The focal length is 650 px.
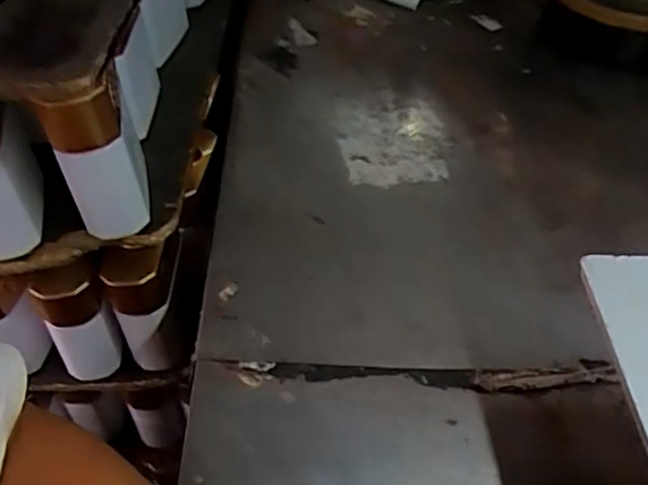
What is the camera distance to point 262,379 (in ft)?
1.610

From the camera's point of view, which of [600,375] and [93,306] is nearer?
[600,375]

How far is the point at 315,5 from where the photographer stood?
37.21 inches

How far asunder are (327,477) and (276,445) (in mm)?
42

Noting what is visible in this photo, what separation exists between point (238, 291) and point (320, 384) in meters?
0.117

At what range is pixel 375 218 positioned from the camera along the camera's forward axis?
0.620m

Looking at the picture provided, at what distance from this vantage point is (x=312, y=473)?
431mm

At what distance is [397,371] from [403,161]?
0.268 metres

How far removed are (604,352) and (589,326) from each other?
0.022 m

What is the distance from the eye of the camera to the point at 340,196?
0.650 meters

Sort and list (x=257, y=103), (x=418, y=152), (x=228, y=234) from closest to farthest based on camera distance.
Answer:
(x=228, y=234) < (x=418, y=152) < (x=257, y=103)

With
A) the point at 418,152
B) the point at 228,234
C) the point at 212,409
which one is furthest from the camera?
the point at 418,152

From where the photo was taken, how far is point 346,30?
2.954 feet

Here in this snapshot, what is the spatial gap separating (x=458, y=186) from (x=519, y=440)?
0.272 meters

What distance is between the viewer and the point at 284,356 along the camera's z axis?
1.655 feet

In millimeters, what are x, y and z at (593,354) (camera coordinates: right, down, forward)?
(210, 87, 508)

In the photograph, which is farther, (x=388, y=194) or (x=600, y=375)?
(x=388, y=194)

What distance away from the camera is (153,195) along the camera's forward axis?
0.596 meters

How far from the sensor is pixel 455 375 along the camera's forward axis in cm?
49.9

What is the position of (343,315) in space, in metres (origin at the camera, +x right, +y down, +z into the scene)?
(0.016, 0.059, 0.523)

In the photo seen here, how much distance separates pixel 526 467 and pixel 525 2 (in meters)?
0.633

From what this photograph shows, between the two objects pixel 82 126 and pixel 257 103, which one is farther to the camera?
pixel 257 103

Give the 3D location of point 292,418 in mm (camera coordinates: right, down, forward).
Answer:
(-22, 126, 464)
